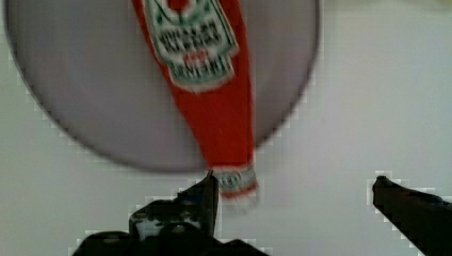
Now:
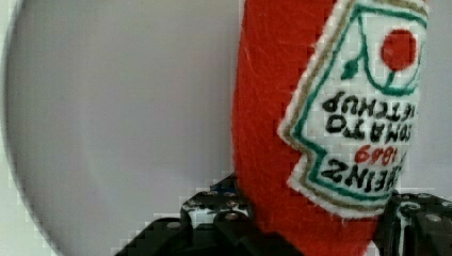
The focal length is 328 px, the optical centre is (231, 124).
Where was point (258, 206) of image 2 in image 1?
moved
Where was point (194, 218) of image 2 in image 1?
moved
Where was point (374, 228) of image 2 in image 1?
moved
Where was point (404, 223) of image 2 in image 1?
moved
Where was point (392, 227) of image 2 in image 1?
moved
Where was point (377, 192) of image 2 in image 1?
moved
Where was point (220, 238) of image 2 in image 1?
on the gripper
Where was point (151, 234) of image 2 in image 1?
on the gripper
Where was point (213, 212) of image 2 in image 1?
on the gripper
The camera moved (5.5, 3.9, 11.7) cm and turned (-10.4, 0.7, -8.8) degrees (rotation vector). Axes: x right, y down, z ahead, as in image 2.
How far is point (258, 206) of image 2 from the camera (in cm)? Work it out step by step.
Same point in image 1: it moved, so can't triangulate
Depth ~ 13.0 cm
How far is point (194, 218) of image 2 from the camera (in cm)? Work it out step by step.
Same point in image 1: it moved, so can't triangulate
Depth ~ 11.8 cm
